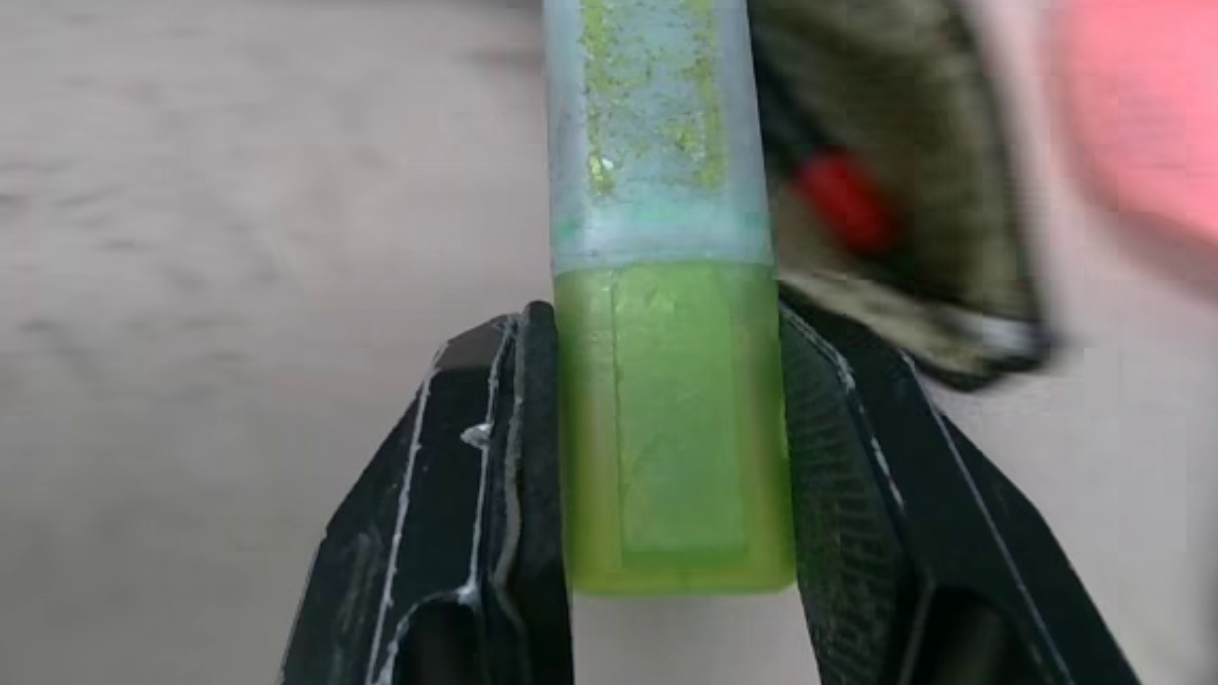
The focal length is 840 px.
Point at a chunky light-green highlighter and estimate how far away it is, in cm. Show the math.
Location: (658, 119)
Edge pixels: (550, 171), (762, 158)
Size in pixels = sqrt((762 - 550)**2 + (171 - 158)**2) = 212 px
Actual size ~ 2.5 cm
Distance = focal length * actual size / size in pixels = 840 * 2.5 / 212 = 9.9 cm
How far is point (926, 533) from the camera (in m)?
0.061
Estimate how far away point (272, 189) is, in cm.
21.1
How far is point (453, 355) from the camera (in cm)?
8.1
